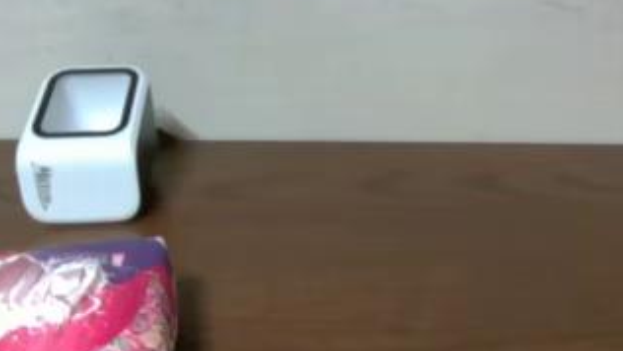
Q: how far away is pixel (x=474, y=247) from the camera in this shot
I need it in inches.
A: ~17.3 in
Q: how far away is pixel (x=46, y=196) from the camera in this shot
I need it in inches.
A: ~18.7 in
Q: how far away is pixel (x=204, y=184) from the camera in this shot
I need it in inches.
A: ~21.3 in
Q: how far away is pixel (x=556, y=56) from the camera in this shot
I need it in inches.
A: ~22.2 in
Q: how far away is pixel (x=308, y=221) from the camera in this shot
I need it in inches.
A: ~18.8 in
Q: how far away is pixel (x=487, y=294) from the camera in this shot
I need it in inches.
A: ~15.3 in
